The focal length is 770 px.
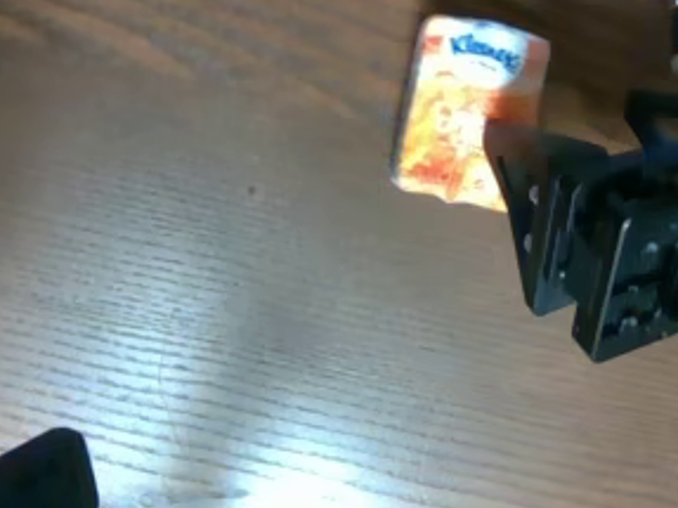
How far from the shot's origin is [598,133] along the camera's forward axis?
0.34 m

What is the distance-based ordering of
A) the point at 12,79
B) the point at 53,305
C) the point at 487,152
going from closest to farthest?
the point at 487,152 → the point at 12,79 → the point at 53,305

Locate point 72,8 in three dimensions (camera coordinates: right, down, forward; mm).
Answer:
(-106, -99, 322)

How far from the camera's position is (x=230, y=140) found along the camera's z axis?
0.34 m

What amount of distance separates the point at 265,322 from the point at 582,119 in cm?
17.1

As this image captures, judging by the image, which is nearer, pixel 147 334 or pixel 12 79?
pixel 12 79

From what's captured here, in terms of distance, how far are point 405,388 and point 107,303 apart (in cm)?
13.8

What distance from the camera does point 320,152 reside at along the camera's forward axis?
0.34 m

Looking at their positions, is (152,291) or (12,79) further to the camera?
(152,291)

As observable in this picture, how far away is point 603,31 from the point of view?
13.00 inches

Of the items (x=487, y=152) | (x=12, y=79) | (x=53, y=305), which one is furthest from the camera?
(x=53, y=305)

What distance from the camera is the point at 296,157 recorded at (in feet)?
1.11

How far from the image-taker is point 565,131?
1.116 feet

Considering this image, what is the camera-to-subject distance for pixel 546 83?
33.5 centimetres

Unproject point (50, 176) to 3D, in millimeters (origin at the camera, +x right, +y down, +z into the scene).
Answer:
(-117, -33, 338)

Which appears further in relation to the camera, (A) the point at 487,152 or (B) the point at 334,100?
(B) the point at 334,100

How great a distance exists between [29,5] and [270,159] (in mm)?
111

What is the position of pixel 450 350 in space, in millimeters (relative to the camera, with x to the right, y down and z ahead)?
(53, 46, 364)

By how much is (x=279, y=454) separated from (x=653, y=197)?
0.22 meters

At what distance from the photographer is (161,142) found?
1.102 feet

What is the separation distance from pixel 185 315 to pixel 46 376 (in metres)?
0.06

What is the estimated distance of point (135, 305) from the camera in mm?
352

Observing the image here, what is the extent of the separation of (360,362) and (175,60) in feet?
0.51
